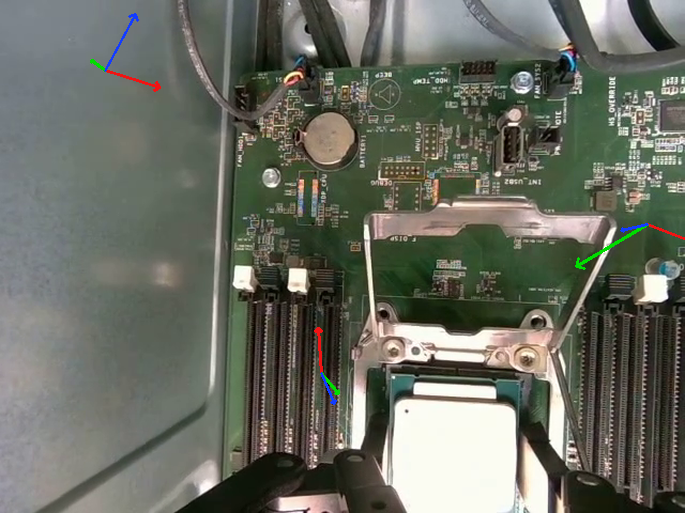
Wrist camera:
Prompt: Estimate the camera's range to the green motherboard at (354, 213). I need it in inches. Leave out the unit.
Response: 6.4

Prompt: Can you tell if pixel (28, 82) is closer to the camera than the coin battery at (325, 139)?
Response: Yes.

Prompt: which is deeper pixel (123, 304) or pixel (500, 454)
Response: pixel (500, 454)

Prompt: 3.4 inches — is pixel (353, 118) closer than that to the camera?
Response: No.

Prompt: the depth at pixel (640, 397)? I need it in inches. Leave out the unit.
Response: 5.6

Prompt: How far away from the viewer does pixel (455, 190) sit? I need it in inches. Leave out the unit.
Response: 6.1

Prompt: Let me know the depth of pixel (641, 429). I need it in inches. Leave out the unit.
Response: 5.6

